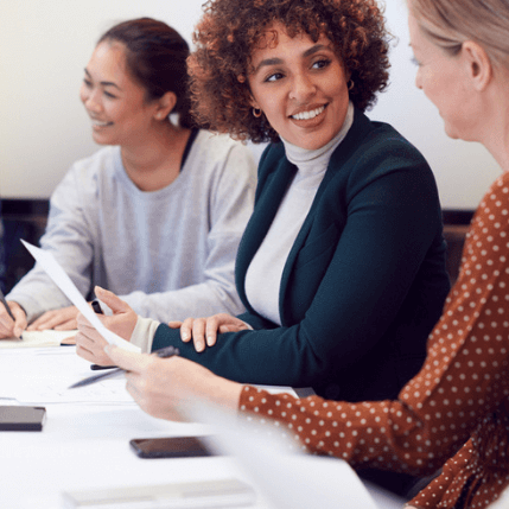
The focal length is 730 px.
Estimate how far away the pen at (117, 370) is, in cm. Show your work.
Edges: (68, 387), (178, 349)
True span parallel to the image plane ≈ 21.5 cm
Span in the image = √((178 - 68)² + (387 - 349)²) = 116 px
Depth = focal length · true span / span in the image = 730 · 21.5 / 116 = 135.3 cm
